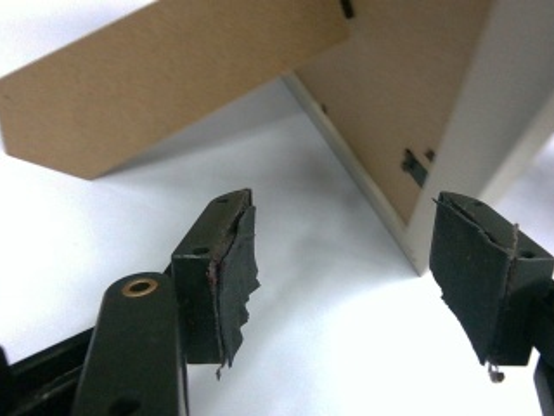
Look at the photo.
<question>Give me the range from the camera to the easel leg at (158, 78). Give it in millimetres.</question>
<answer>Approx. 177 millimetres</answer>
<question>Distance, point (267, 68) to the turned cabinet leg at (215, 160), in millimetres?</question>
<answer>I'd need a view that shows the turned cabinet leg, and this one doesn't.</answer>
